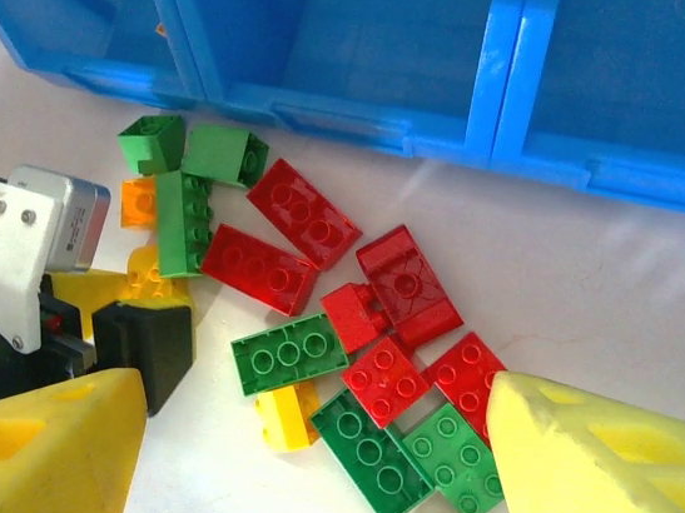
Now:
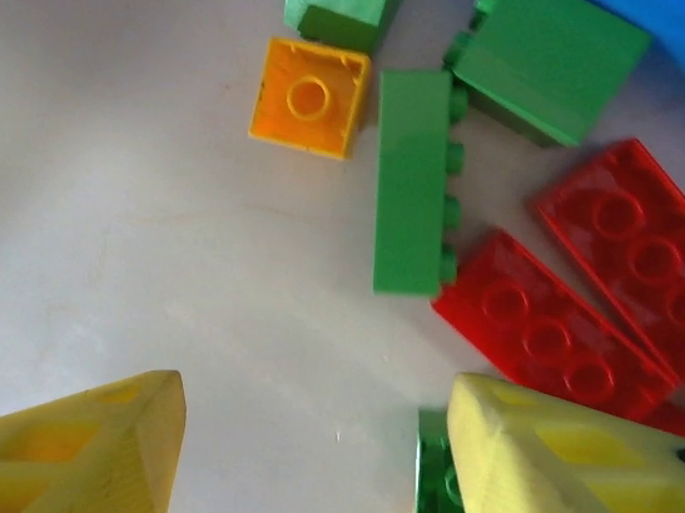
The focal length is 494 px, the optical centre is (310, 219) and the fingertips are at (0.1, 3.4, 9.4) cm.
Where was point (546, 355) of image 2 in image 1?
[257, 275]
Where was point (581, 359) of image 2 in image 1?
[272, 271]
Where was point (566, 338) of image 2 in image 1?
[262, 263]
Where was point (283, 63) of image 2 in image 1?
[129, 190]
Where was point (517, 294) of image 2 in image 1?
[236, 250]
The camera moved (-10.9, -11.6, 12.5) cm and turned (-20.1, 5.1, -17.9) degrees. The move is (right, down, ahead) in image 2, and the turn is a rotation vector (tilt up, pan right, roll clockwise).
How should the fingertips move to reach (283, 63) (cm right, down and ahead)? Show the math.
Match in image 1: (129, 190)
Lens distortion: small
With the camera's turn undone = (129, 190) rotated by (20.1, -5.1, 17.9) degrees = (104, -71)
Parallax in x = 104 - 283 = -179 px
Pixels from centre = 104 - 310 = -206 px
Depth = (focal length * move right - pixels from centre * move ahead) / parallax = (494 * (-10.9) - (-206) * 12.5) / (-179) = (-5384.6 - (-2575)) / (-179) = -2809.6 / (-179) = 15.7 cm
Right of the camera = (x - centre x) * depth / focal length = (283 - 310) * 15.7 / 494 = -0.9 cm
Down from the camera = (y - centre y) * depth / focal length = (63 - 219) * 15.7 / 494 = -5.0 cm
From the fingertips = (right, down, depth) - fingertips = (-0.9, -5.0, 15.7) - (0.1, 3.4, 9.4) = (-1.0, -8.4, 6.3) cm
Between the fingers? no
